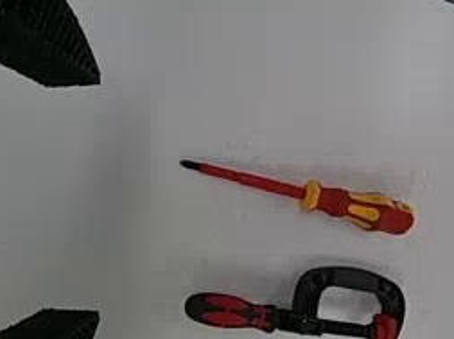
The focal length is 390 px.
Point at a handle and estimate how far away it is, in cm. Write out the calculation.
Pixel: (219, 311)
Edge pixels: (185, 305), (274, 318)
Span in the image = sqrt((274 - 185)^2 + (318 - 305)^2) = 90 px
True span ≈ 7.2 cm
Depth = focal length * true span / span in the image = 390 * 7.2 / 90 = 31.2 cm
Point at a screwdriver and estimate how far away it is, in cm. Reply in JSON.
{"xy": [377, 212], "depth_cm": 31.4}
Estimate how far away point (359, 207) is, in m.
0.313
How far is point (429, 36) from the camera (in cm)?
32.4
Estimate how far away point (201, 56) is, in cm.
27.7
